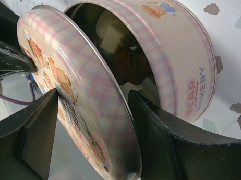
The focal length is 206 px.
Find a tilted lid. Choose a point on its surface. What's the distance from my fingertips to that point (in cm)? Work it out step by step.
Where the fingertips would meet: at (94, 94), depth ≈ 14.9 cm
Tilted lid: at (61, 67), depth ≈ 10.8 cm
Ahead = object depth − fingertip depth = 10.8 − 14.9 = -4.1 cm
Right of the fingertips ≈ -1.7 cm
Down from the fingertips ≈ -1.9 cm
Distance = √(ahead² + right² + down²) = √((-4.1)² + (-1.7)² + (-1.9)²) = 4.8 cm
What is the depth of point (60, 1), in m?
0.301
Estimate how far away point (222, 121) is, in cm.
15.8
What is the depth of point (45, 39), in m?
0.110
